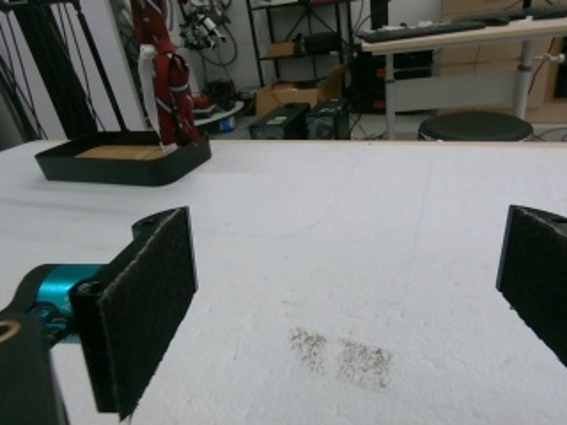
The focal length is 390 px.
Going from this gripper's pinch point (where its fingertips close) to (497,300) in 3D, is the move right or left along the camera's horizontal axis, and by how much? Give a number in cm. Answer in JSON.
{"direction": "right", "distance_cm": 9.8}

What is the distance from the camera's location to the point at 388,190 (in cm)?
32.9

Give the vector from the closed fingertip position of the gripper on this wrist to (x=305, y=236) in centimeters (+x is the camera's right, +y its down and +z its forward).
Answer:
(0.1, 1.1, 17.0)

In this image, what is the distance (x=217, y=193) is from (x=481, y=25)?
144.2cm

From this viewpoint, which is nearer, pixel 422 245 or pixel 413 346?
pixel 413 346

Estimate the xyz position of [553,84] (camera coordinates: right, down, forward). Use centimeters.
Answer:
(158.1, -75.2, 214.5)

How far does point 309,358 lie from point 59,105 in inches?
59.44

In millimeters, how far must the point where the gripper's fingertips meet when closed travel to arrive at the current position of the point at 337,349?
96

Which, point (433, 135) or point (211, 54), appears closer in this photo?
point (433, 135)

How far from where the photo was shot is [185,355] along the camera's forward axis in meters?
0.198

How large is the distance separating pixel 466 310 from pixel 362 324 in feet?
0.180

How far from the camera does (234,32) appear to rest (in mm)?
3388

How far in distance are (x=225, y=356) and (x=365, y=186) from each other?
20.2 centimetres

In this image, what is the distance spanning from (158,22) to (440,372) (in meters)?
0.377

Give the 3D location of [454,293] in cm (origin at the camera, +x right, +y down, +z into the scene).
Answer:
(9.4, 4.4, 20.7)

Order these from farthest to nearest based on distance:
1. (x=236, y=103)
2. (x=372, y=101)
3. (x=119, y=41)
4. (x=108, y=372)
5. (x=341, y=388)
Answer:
(x=236, y=103), (x=372, y=101), (x=119, y=41), (x=341, y=388), (x=108, y=372)

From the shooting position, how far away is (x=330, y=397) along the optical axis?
6.44 inches

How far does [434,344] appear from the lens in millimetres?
179

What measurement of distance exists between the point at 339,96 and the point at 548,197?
275.1 centimetres

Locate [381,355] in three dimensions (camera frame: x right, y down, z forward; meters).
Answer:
(0.046, 0.067, 0.179)

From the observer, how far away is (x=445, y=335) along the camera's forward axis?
182 mm

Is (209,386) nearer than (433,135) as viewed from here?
Yes

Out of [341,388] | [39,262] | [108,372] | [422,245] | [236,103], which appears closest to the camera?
[108,372]

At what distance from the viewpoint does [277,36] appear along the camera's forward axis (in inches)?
131.72

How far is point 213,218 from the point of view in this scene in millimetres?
327

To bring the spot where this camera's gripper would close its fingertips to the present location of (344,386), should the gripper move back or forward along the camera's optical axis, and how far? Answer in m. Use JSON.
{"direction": "forward", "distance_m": 0.055}

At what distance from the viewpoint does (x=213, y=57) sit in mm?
3561
